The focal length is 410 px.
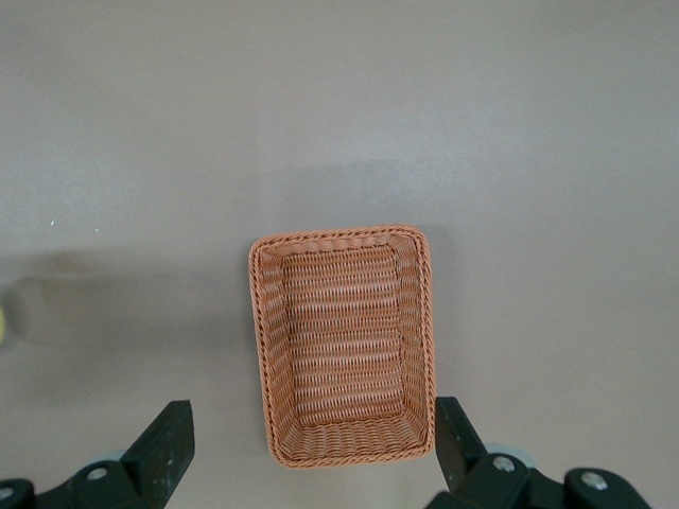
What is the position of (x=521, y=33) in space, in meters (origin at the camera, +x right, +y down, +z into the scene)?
(0.252, -0.313, 0.572)

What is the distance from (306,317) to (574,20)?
56.9 centimetres

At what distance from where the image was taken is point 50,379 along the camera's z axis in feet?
2.056

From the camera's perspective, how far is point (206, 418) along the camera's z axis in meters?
0.636

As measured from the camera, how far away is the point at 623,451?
650 millimetres

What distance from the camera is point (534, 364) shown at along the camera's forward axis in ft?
2.074

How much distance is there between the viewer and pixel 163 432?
0.125 meters

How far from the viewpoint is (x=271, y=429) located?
0.568 metres

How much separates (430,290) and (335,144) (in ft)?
0.804

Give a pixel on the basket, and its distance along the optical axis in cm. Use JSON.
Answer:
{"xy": [342, 341], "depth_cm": 61.9}

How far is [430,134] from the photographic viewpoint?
1.932ft

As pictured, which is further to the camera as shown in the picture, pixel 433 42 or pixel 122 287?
pixel 122 287

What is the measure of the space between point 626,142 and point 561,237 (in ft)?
0.533

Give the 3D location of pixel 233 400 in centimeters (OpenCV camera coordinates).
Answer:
(-16.8, 22.3, 63.3)

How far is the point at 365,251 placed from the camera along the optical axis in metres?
0.603

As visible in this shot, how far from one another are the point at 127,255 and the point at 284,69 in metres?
0.355

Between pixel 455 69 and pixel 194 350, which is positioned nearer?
pixel 455 69
